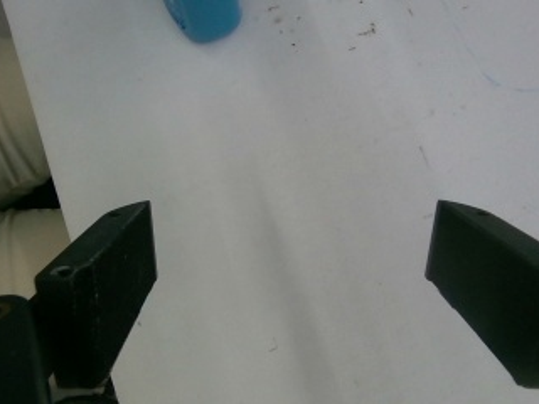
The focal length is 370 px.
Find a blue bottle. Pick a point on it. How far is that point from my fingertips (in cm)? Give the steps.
Where the fingertips would meet: pixel (286, 223), depth ~ 11.2 cm
Blue bottle: pixel (206, 19), depth ~ 23.7 cm
Forward = object depth - fingertip depth = 23.7 - 11.2 = 12.5 cm
Right of the fingertips ~ -4.2 cm
Down from the fingertips ~ -12.5 cm
Total distance = sqrt(forward**2 + right**2 + down**2) = sqrt(12.5**2 + (-4.2)**2 + (-12.5)**2) = 18.2 cm
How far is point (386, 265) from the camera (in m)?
0.229
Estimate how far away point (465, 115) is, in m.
0.245
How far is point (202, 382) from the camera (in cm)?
22.0
